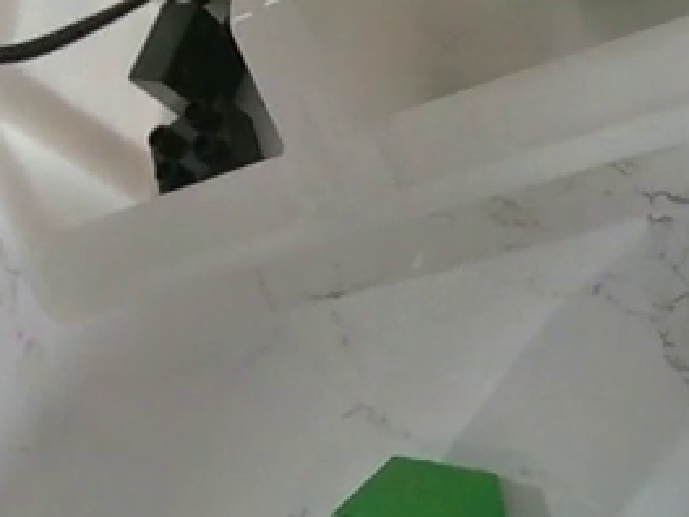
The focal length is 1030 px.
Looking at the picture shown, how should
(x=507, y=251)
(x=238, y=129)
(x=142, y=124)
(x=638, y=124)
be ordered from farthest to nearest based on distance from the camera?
1. (x=142, y=124)
2. (x=238, y=129)
3. (x=507, y=251)
4. (x=638, y=124)

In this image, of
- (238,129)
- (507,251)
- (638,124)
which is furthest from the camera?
(238,129)

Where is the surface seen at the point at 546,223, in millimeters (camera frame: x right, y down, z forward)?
(57, -10, 286)

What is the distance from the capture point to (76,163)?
1.170ft

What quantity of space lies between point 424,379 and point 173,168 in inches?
4.59

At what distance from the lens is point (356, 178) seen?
0.278 metres

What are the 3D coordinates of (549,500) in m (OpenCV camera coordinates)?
(0.051, 0.060, 0.255)

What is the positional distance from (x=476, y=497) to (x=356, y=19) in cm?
13.5

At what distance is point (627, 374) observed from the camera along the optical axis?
0.839 feet

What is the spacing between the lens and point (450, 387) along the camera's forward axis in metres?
0.283

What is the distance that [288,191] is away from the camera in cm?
28.8

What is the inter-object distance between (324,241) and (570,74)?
0.282 feet

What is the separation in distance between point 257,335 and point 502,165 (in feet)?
0.356

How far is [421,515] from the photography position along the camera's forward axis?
0.796 ft

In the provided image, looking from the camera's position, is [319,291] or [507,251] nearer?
[507,251]

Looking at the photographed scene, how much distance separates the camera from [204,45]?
36.1 cm

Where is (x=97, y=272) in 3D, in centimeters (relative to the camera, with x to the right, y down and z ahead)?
(-7.7, 0.4, 32.9)

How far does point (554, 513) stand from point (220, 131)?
172mm

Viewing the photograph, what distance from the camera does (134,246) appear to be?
32.0 cm

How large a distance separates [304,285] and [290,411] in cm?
4.1

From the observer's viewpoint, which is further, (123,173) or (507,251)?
(123,173)

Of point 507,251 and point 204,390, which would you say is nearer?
point 507,251

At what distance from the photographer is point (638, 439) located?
24.8 centimetres
